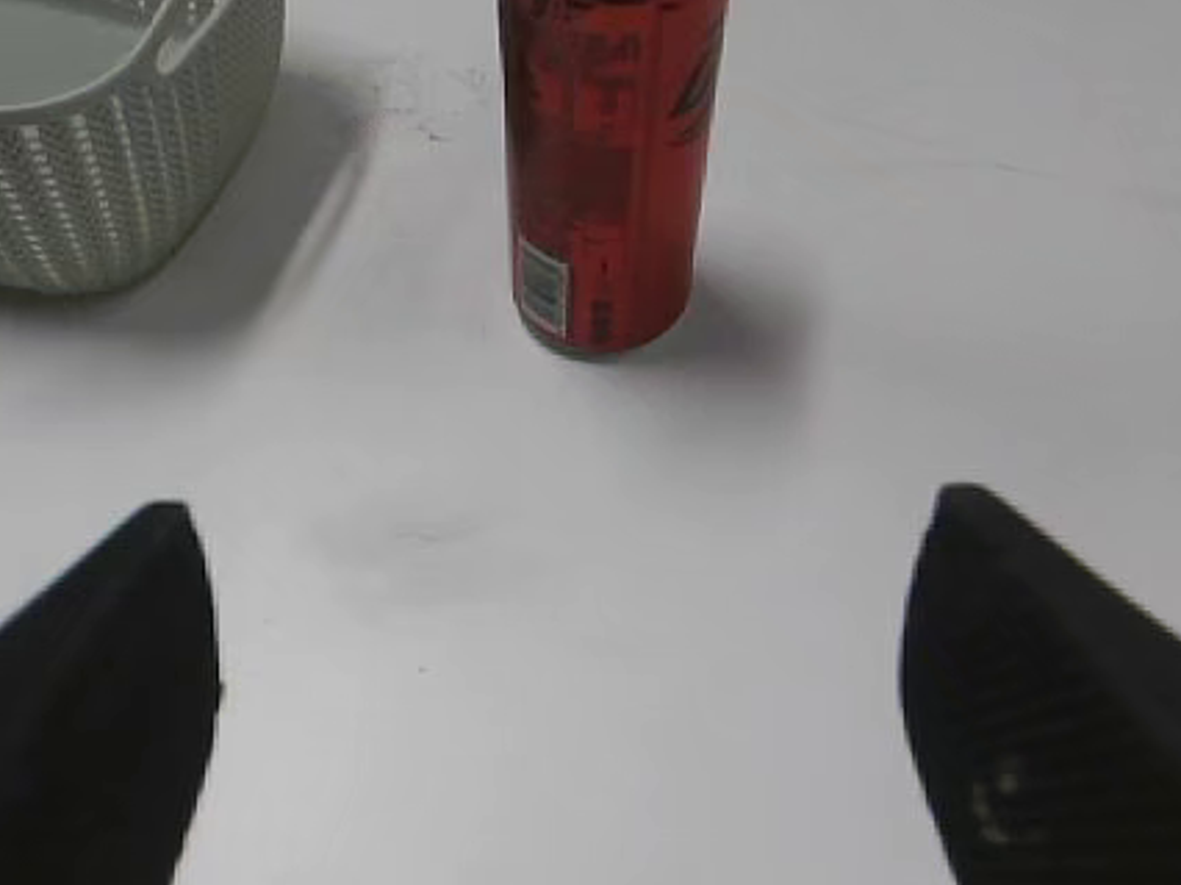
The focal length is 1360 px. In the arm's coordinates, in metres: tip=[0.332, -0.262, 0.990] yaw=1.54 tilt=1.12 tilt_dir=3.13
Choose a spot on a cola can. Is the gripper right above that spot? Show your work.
Cola can: pixel (616, 92)
Where the gripper would land: below the picture
Error right in the picture ≈ 0.011 m
Error up in the picture ≈ 0.184 m
Picture right, in the arm's axes = (cos(yaw), sin(yaw)) = (cos(1.54), sin(1.54)) = (0.031, 1.000)
Picture up, in the arm's axes = (-sin(yaw), cos(yaw)) = (-1.000, 0.031)
Move = error right × picture right + error up × picture up = 0.011 × (0.031, 1.000) + 0.184 × (-1.000, 0.031) = (-0.184, 0.017) m
Goal = tip + move = (0.332, -0.262) + (-0.184, 0.017) = (0.148, -0.245) m
Length of the move = √((-0.184)² + 0.017²) = 0.185 m
Lined up (within 0.02 m)? 0.185 ≥ 0.02, so no
